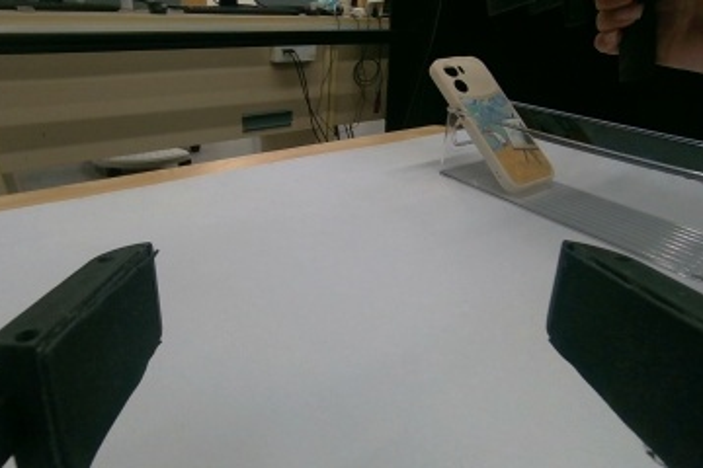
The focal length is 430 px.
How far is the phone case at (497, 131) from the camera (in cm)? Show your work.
Real size ≈ 16.9 cm
Edge pixels: (449, 57), (533, 186)
Size in pixels = √((533 − 449)² + (186 − 57)²) = 154 px
Depth = focal length × real size / size in pixels = 430 × 16.9 / 154 = 47.2 cm
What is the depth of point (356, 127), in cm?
187.8
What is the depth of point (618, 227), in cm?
36.4
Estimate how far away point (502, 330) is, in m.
0.248
